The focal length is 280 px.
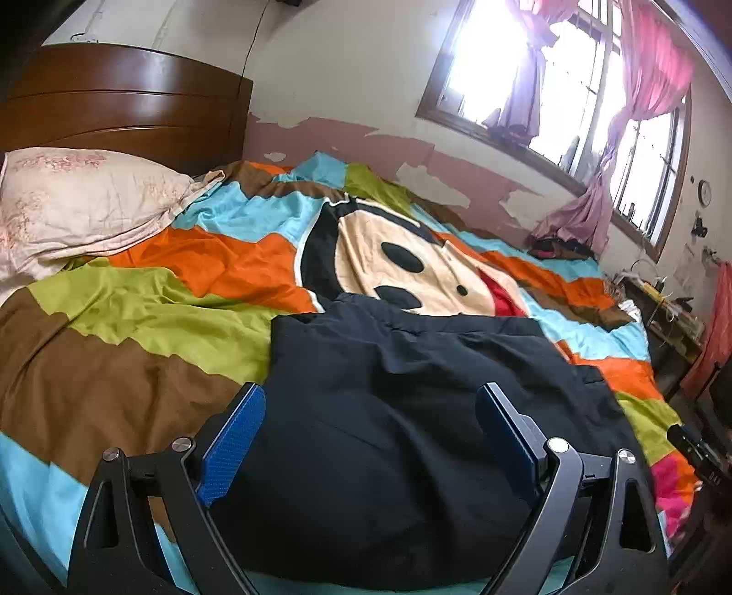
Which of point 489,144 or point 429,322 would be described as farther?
point 489,144

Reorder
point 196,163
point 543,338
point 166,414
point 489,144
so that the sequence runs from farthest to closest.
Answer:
point 489,144, point 196,163, point 543,338, point 166,414

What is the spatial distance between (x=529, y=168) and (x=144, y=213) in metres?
1.482

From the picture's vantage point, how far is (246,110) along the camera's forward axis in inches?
41.39

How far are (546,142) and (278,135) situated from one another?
54.33 inches

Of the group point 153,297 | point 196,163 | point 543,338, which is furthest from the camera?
point 196,163

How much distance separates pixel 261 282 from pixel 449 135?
44.96 inches

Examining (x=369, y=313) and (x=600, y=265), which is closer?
(x=369, y=313)

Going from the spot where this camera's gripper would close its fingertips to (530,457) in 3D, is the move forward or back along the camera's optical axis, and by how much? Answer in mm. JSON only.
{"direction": "back", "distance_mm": 67}

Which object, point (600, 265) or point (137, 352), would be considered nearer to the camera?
point (137, 352)

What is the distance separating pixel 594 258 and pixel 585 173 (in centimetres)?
45.7

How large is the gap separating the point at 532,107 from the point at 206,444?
1.473 metres

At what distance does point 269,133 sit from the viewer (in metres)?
1.190

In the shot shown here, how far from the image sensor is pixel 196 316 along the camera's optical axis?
323 mm

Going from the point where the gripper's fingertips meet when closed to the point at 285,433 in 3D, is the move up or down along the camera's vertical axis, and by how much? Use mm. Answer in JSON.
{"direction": "down", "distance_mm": 37}

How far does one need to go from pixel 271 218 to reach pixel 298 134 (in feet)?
2.970

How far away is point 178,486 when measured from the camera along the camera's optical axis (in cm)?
4.9

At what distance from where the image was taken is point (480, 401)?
10.4 centimetres

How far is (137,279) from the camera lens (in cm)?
32.9

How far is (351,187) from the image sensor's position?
37.81 inches

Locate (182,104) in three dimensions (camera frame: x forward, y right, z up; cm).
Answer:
(66.5, -69.3, 76.4)

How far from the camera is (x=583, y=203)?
1.020 metres

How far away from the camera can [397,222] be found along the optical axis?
699 millimetres

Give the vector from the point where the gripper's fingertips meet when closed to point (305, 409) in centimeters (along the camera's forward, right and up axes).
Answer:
(3.2, -3.8, -2.8)

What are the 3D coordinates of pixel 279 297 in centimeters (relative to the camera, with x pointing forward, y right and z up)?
(43.4, -14.0, 1.7)

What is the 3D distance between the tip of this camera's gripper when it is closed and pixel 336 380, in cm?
6.8

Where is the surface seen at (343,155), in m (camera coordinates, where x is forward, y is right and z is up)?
(1.212, -0.113, 0.738)
